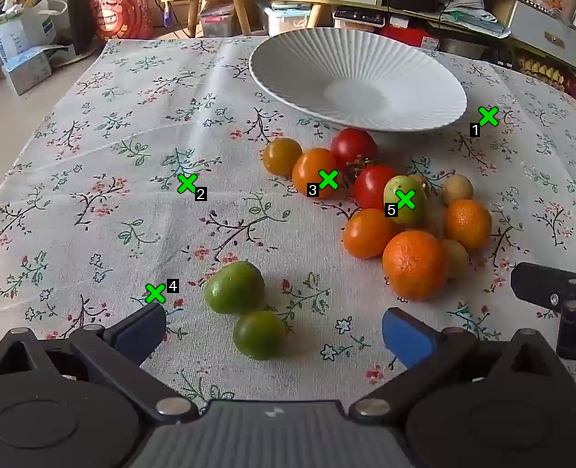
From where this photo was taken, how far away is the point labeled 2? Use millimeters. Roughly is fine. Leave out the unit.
249
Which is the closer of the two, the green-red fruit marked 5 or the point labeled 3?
green-red fruit marked 5
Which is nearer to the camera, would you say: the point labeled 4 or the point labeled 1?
point labeled 4
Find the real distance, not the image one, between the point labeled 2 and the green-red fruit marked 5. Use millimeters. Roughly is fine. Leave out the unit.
158
